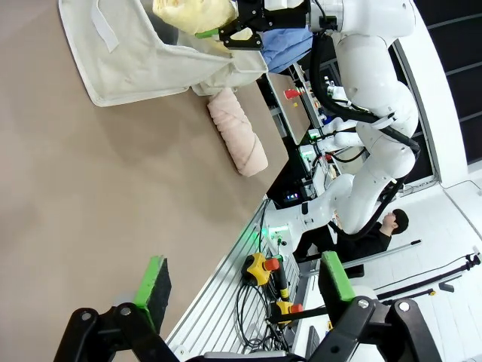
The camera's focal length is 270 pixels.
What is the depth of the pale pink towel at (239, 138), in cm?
63.4
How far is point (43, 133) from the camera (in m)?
0.25
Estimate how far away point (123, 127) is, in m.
0.38
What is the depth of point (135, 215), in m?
0.35
